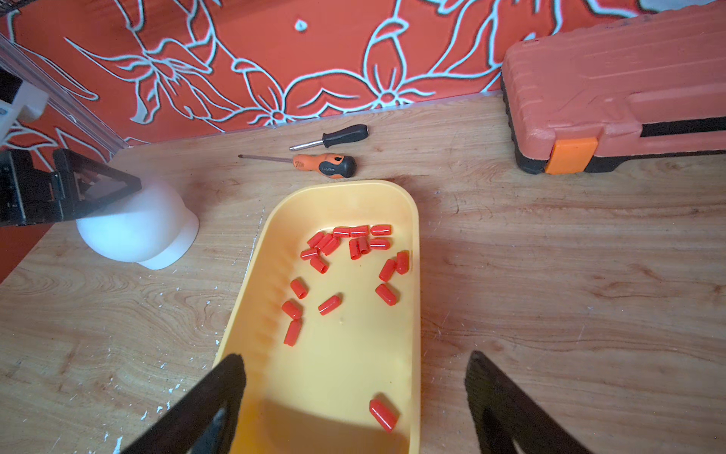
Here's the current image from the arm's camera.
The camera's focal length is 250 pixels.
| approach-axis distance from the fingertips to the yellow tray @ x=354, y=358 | 101 mm |
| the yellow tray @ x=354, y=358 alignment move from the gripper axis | left: 2 mm, down: 131 mm |
